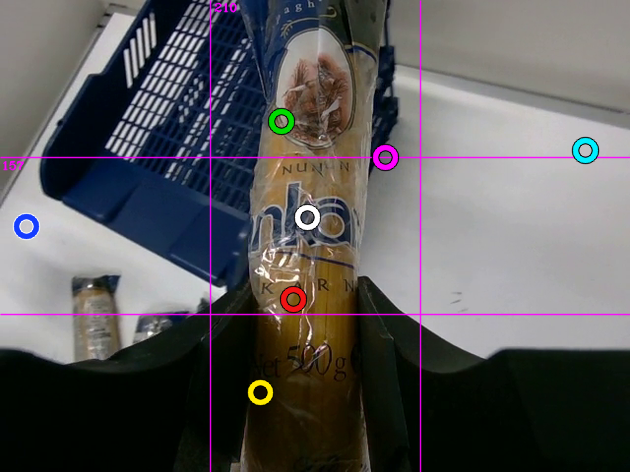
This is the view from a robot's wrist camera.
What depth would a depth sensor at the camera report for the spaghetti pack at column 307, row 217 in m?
0.128
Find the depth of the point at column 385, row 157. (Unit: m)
0.584
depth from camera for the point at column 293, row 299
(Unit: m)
0.120
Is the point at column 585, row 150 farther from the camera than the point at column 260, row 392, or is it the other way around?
point at column 585, row 150
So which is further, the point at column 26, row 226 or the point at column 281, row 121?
point at column 26, row 226
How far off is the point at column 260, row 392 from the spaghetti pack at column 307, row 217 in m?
0.056
